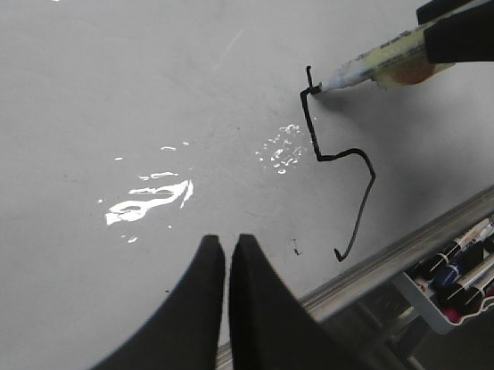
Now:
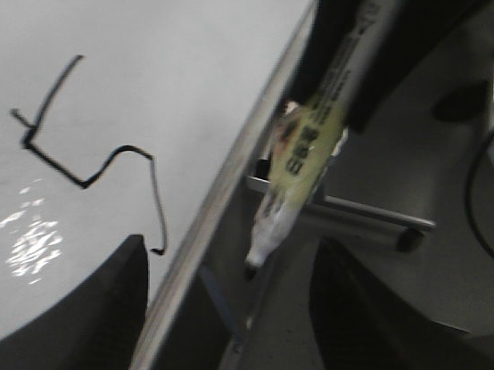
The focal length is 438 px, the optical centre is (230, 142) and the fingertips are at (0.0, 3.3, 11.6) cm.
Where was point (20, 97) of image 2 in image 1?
[318, 62]
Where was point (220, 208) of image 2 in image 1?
[401, 264]
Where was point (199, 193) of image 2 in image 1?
[391, 235]
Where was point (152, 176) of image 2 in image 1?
[367, 191]
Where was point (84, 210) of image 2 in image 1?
[309, 176]
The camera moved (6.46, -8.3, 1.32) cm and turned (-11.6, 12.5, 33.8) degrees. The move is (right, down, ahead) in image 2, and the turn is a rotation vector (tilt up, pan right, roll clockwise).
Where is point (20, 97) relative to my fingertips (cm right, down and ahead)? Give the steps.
Match in image 1: (318, 62)
Lens distortion: small
Without the rotation = (318, 62) rotated by (11.6, -12.5, -33.8) degrees = (140, -39)
Disparity in y = -39 - 97 = -136 px
Pixels from centre = -39 - 142 = -181 px
Depth = (focal length * move down - pixels from centre * move ahead) / disparity = (438 * (-8.3) - (-181) * 1.32) / (-136) = (-3635.4 - (-238.92)) / (-136) = -3396.48 / (-136) = 25.0 cm
Right of the camera = (x - centre x) * depth / focal length = (20 - 230) * 25.0 / 438 = -12.0 cm
Down from the camera = (y - centre y) * depth / focal length = (97 - 142) * 25.0 / 438 = -2.6 cm
From the fingertips = (right, down, depth) - fingertips = (-12.0, -2.6, 25.0) - (0.0, 3.3, 11.6) = (-12.0, -5.9, 13.4) cm
If I closed now, would that point be between the fingertips? no
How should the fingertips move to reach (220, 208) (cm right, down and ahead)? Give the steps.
Match in image 1: (401, 264)
Lens distortion: small
Without the rotation = (401, 264) rotated by (11.6, -12.5, -33.8) degrees = (312, 93)
Disparity in y = 93 - 208 = -115 px
Pixels from centre = 93 - 142 = -49 px
Depth = (focal length * move down - pixels from centre * move ahead) / disparity = (438 * (-8.3) - (-49) * 1.32) / (-115) = (-3635.4 - (-64.68)) / (-115) = -3570.72 / (-115) = 31.0 cm
Right of the camera = (x - centre x) * depth / focal length = (220 - 230) * 31.0 / 438 = -0.7 cm
Down from the camera = (y - centre y) * depth / focal length = (208 - 142) * 31.0 / 438 = 4.7 cm
From the fingertips = (right, down, depth) - fingertips = (-0.7, 4.7, 31.0) - (0.0, 3.3, 11.6) = (-0.7, 1.4, 19.4) cm
If I closed now, would that point be between the fingertips? no
